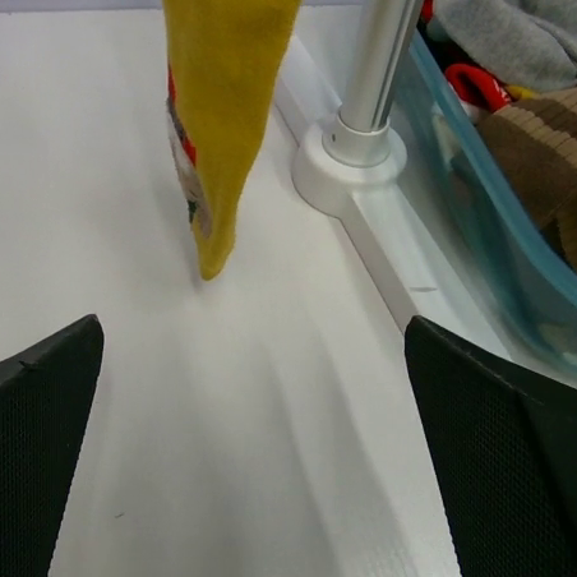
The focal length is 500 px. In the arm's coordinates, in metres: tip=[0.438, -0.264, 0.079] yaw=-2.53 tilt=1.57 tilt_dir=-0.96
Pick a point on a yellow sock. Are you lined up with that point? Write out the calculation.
Yellow sock: pixel (229, 12)
Spot straight below the gripper: (238, 418)
Offset right in the picture ≈ -0.013 m
Offset up in the picture ≈ 0.028 m
Picture right, in the arm's axes = (cos(yaw), sin(yaw)) = (cos(-2.53), sin(-2.53)) = (-0.819, -0.574)
Picture up, in the arm's axes = (-sin(yaw), cos(yaw)) = (0.574, -0.819)
Move = offset right × picture right + offset up × picture up = -0.013 × (-0.819, -0.574) + 0.028 × (0.574, -0.819) = (0.027, -0.015) m
Target = tip + move = (0.438, -0.264) + (0.027, -0.015) = (0.465, -0.279) m
Distance to move = √(0.027² + (-0.015)²) = 0.031 m
Lined up (within 0.02 m)? 0.031 ≥ 0.02, so no
